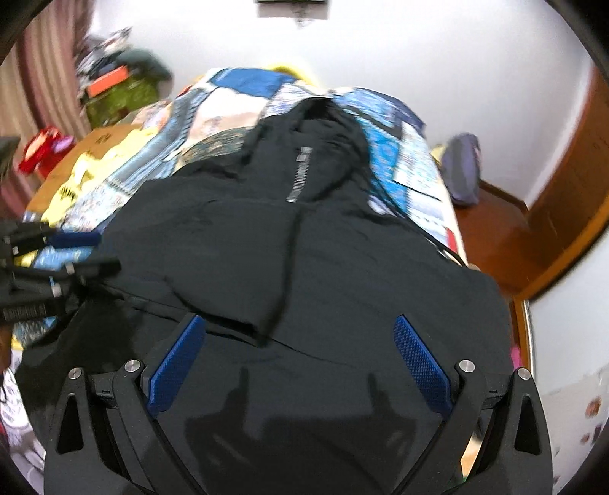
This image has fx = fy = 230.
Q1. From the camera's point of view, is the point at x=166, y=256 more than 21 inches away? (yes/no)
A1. No.

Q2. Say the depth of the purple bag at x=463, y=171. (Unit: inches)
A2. 42.7 inches.

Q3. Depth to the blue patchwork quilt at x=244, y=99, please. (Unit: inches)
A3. 21.2 inches.

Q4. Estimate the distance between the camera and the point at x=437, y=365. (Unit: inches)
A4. 2.6 inches.

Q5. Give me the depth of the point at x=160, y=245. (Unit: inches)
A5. 9.4 inches.

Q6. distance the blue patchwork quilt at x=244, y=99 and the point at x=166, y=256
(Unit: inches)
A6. 20.7 inches.

